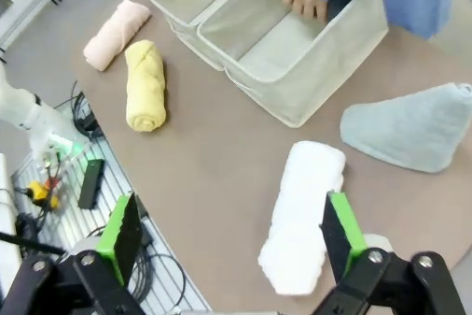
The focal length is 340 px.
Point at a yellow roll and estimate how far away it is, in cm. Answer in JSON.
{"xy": [145, 110], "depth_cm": 66.2}
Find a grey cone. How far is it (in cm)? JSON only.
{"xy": [414, 131], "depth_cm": 37.7}
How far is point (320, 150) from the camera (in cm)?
47.1
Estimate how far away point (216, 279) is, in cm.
50.9
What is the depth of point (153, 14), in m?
0.951
